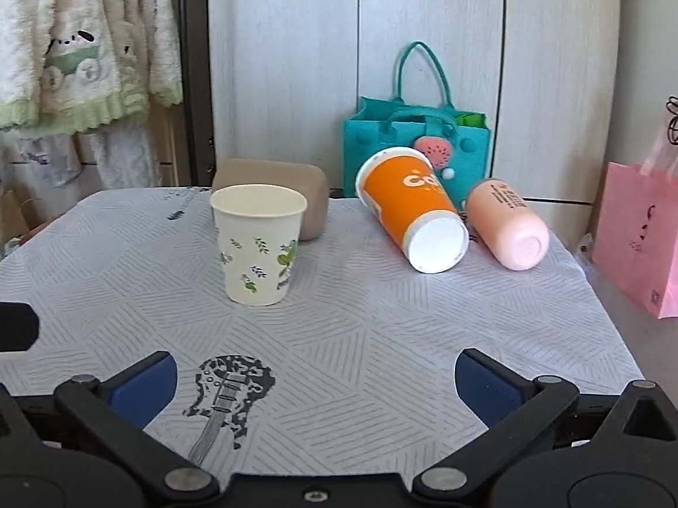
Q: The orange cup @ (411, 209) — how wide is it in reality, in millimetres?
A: approximately 68 mm
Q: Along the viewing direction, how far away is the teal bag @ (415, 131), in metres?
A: approximately 0.793 m
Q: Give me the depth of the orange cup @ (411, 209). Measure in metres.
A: approximately 0.375 m
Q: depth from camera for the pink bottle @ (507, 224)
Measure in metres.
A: approximately 0.367 m
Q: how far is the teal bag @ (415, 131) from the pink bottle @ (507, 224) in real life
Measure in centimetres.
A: approximately 47.6 cm
